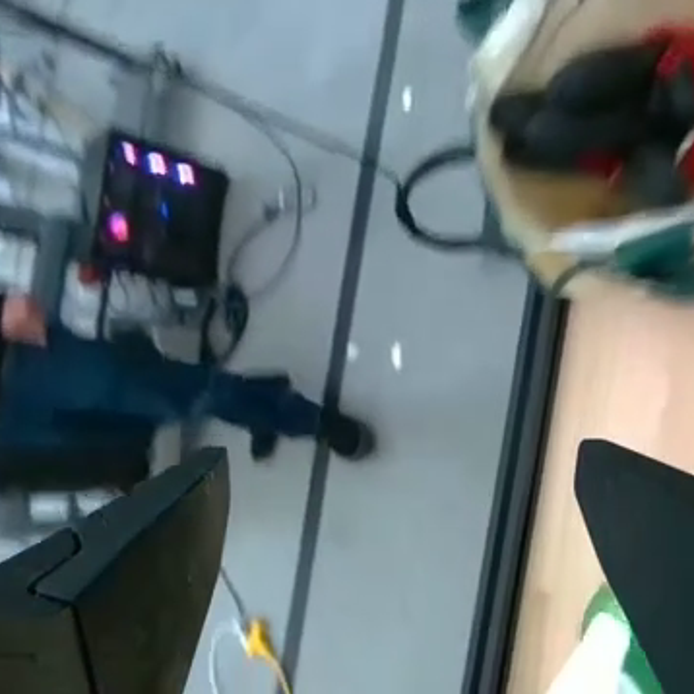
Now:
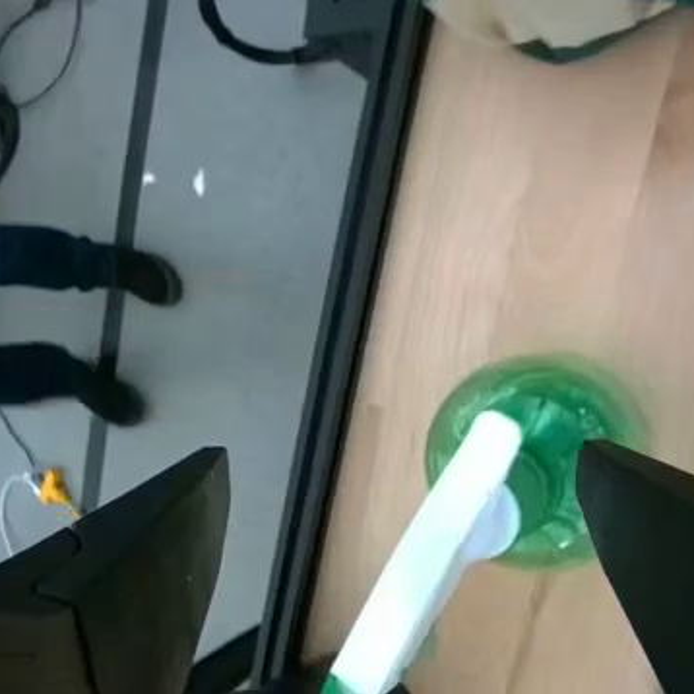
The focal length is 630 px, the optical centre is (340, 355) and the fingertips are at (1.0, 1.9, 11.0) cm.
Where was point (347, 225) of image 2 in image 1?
[514, 415]
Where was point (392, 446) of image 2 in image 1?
[558, 634]
